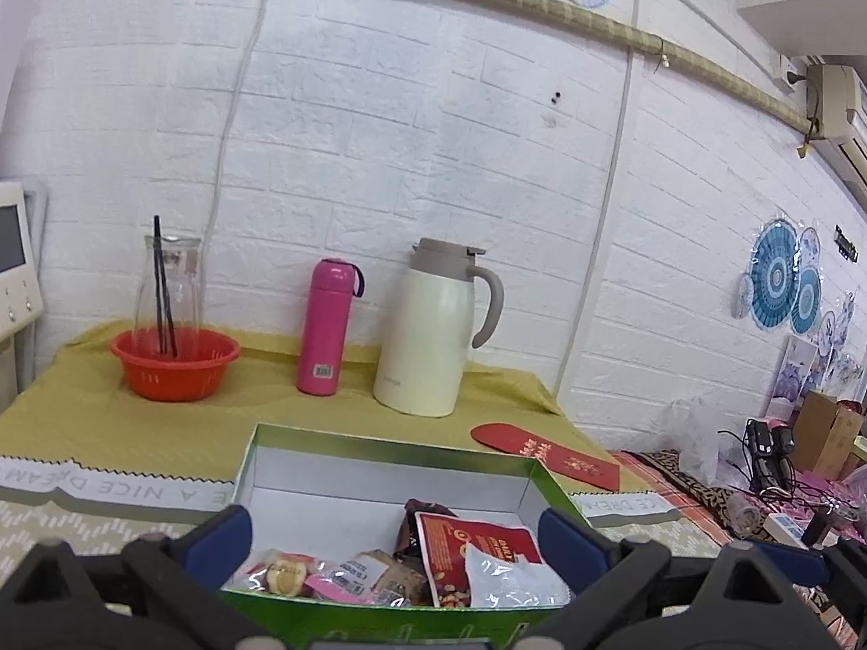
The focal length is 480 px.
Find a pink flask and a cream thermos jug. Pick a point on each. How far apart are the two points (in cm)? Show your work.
Pink flask: pixel (335, 282), depth ≈ 65.3 cm
Cream thermos jug: pixel (427, 337), depth ≈ 67.6 cm
Gap in the image plane ≈ 15.0 cm
Depth gap = 67.6 - 65.3 = 2.3 cm
Distance = sqrt(gap in the image plane^2 + depth gap^2) = sqrt(15.0^2 + 2.3^2) = 15.2 cm
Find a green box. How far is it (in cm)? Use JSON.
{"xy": [318, 494], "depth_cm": 44.0}
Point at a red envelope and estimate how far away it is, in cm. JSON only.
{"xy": [586, 468], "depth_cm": 63.4}
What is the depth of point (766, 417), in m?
1.16
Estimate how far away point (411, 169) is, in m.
0.69
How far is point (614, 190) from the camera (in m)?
0.77
